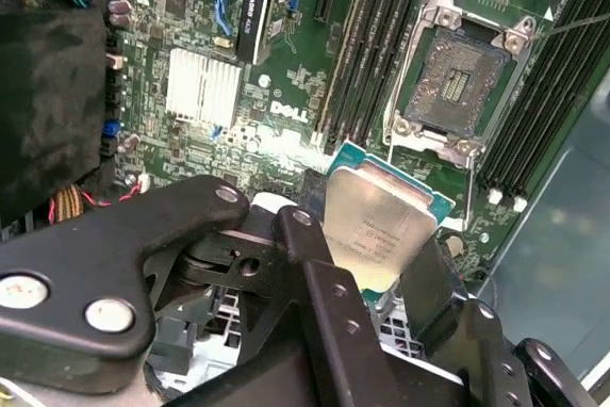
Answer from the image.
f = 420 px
Does the finned silver heatsink measure less than 3 cm from side to side? Yes or no?
no
How far is the finned silver heatsink from where the picture was taken? (Unit: cm)
approximately 27.3 cm
